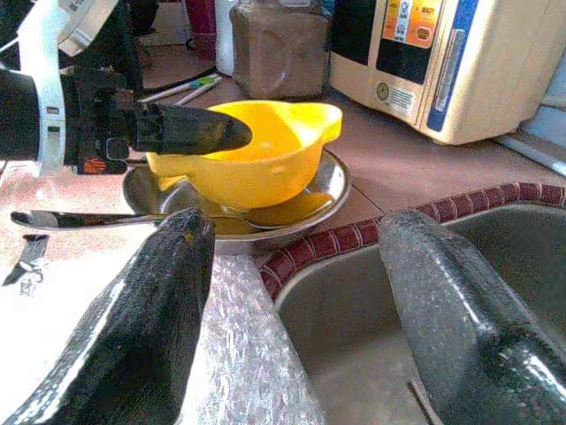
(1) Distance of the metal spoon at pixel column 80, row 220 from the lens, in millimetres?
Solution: 192 mm
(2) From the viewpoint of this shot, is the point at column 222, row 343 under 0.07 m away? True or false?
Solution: false
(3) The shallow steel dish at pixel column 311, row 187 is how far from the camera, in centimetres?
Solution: 27.1 cm
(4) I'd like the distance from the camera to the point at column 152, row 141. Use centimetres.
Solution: 20.3 cm
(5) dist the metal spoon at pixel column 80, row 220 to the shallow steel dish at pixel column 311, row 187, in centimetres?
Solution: 15.6 cm
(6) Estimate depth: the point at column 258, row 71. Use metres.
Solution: 0.440 m
